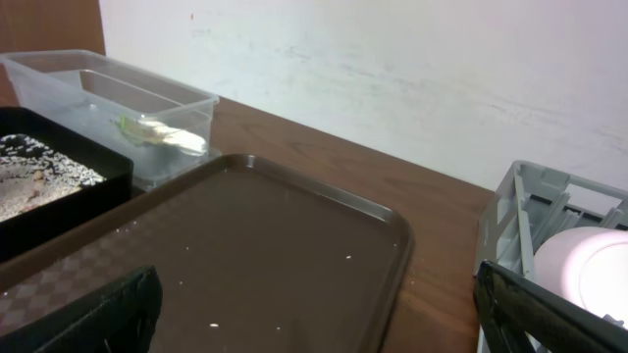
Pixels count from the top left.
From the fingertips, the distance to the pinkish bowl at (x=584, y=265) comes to 273 mm.
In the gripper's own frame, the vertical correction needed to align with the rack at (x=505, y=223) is 113 mm down.
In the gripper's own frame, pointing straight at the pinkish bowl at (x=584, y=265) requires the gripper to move down.
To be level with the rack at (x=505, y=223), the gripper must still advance 211 mm.
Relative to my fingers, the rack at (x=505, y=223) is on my right.
